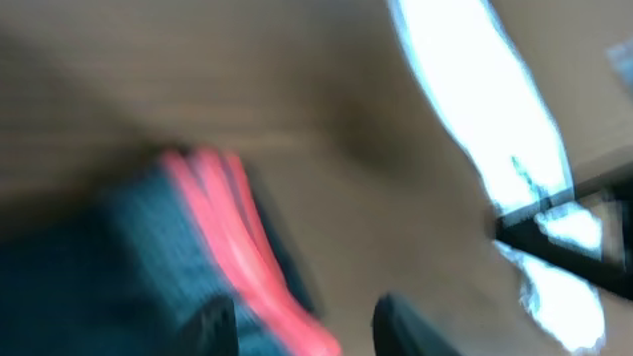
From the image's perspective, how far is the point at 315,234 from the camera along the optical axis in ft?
1.194

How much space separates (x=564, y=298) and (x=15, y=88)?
25.43 inches

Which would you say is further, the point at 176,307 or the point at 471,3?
the point at 471,3

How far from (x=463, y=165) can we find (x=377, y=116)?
0.149 meters

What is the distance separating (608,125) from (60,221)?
78.1 cm

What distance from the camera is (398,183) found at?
0.451 m

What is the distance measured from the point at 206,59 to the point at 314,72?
11.6cm

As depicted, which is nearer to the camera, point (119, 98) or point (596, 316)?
point (119, 98)

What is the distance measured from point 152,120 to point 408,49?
357mm

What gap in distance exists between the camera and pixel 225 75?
0.354 metres

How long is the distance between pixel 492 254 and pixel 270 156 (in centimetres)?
31.6

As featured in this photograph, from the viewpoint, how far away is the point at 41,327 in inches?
8.61

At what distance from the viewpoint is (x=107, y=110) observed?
28.4cm

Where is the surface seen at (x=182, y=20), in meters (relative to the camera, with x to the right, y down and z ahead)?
(-0.109, -0.128, 0.343)

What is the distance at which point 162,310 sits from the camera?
0.254m

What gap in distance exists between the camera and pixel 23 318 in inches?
8.49

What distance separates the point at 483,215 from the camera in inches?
21.04

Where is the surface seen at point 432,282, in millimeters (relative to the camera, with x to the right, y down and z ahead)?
(116, 104, 439)

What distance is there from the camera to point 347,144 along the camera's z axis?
420mm

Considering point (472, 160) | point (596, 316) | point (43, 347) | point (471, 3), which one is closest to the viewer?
point (43, 347)

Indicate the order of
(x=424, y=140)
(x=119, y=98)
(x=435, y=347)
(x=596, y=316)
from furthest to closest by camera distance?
(x=596, y=316) → (x=424, y=140) → (x=119, y=98) → (x=435, y=347)

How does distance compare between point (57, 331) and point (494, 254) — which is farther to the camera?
point (494, 254)

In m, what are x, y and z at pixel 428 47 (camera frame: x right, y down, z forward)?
(0.147, -0.173, 0.565)
